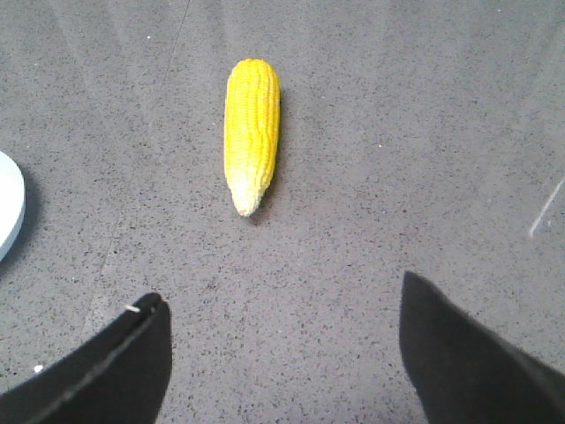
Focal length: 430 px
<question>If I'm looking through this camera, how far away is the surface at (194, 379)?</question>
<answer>276 mm.</answer>
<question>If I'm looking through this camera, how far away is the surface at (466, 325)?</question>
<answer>90 mm.</answer>
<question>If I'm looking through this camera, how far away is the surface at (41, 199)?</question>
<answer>374 mm.</answer>
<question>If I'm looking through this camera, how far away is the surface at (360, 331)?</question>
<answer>295 mm.</answer>
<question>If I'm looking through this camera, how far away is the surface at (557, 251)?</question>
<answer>335 mm.</answer>
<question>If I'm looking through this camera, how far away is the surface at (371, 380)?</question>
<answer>275 mm.</answer>
